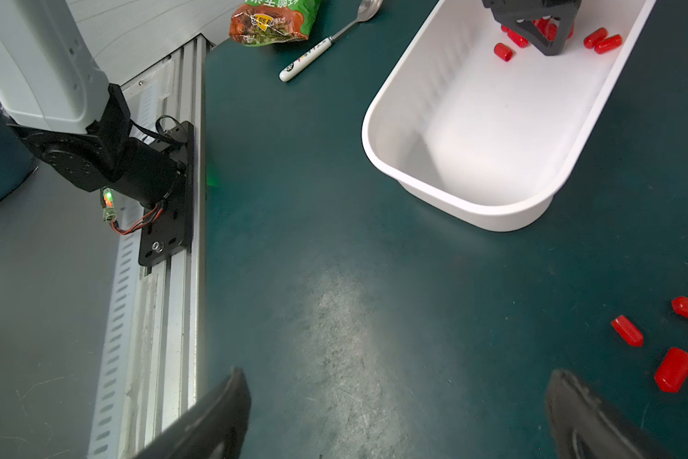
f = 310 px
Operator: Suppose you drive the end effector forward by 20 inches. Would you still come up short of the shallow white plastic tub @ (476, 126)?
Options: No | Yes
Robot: No
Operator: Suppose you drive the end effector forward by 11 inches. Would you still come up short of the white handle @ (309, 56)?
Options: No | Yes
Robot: Yes
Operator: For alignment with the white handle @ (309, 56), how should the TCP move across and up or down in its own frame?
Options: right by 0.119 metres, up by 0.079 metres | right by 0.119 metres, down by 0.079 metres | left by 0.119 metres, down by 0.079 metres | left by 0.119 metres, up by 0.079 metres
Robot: left by 0.119 metres, up by 0.079 metres
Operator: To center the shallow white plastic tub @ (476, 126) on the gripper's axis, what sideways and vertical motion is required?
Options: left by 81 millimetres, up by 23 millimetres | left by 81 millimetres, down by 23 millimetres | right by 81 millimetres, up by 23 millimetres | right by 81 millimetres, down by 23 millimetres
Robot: right by 81 millimetres, up by 23 millimetres
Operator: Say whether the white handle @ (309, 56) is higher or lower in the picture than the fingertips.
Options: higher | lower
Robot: higher
